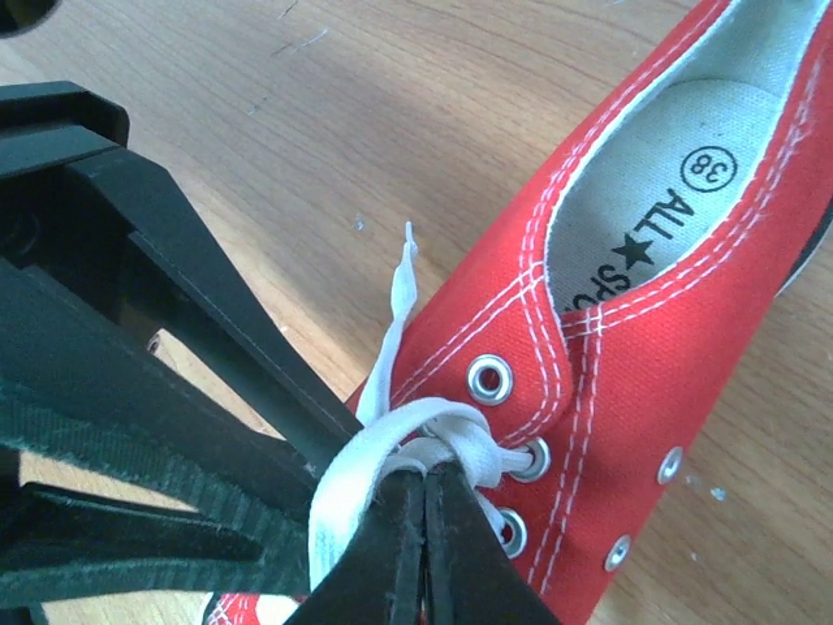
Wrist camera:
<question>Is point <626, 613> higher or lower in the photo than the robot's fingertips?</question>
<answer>lower</answer>
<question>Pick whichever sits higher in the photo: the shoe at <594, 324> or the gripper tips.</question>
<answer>the shoe at <594, 324></answer>
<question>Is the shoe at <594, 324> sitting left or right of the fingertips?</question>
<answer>right</answer>
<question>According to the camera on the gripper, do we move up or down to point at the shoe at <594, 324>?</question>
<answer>up</answer>
